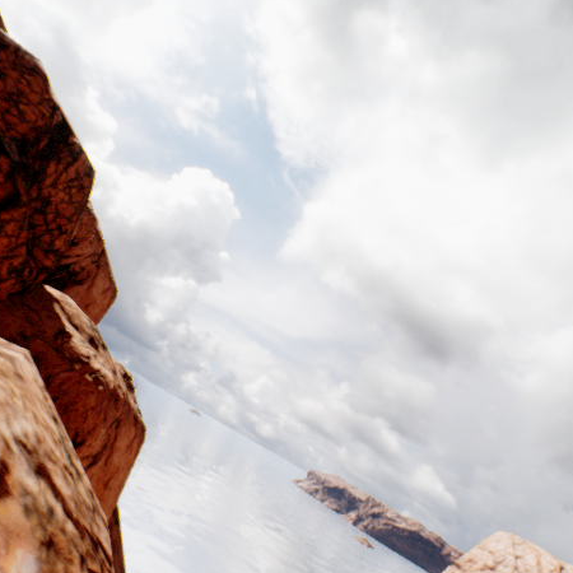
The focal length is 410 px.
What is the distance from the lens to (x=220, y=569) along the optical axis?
51566 millimetres

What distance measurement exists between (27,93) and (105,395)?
1148 cm

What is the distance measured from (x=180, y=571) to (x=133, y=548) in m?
5.84

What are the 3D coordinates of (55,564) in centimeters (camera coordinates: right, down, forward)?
(-250, 298, 431)

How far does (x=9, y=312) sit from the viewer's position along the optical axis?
13.7m

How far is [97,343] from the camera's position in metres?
20.7

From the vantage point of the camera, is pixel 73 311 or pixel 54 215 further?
pixel 73 311

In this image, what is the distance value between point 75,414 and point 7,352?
10.2 metres

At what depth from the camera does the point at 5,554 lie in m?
3.75

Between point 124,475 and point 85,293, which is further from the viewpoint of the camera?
point 85,293

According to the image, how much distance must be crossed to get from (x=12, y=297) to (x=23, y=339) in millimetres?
1593

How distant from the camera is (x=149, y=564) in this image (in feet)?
138

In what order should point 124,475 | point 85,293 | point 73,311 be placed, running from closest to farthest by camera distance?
point 73,311 < point 124,475 < point 85,293

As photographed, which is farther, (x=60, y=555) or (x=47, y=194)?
(x=47, y=194)

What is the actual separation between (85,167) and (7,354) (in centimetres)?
1154

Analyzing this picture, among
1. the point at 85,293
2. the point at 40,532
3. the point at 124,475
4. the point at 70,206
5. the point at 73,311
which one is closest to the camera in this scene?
the point at 40,532

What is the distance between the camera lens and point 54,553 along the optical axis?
14.4ft

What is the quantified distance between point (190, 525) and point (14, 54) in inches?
2603

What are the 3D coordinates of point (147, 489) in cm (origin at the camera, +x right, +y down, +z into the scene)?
(-2323, 3336, 6663)

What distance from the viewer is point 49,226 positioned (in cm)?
1485

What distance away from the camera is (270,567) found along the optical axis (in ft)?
210

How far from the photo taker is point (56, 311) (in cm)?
1770

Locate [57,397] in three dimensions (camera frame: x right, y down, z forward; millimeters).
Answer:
(-8607, 4145, 14892)
